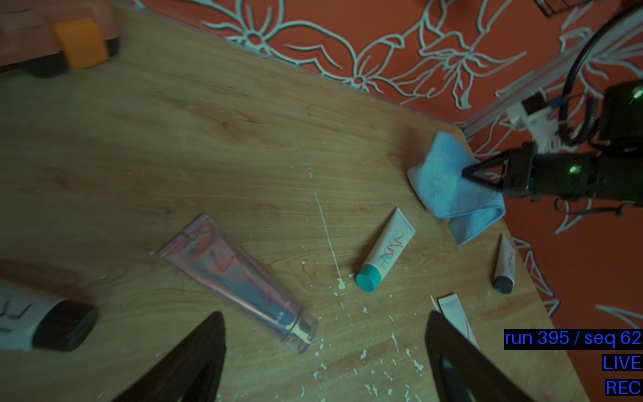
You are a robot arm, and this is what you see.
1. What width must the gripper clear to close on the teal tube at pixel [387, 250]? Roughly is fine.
4 centimetres.
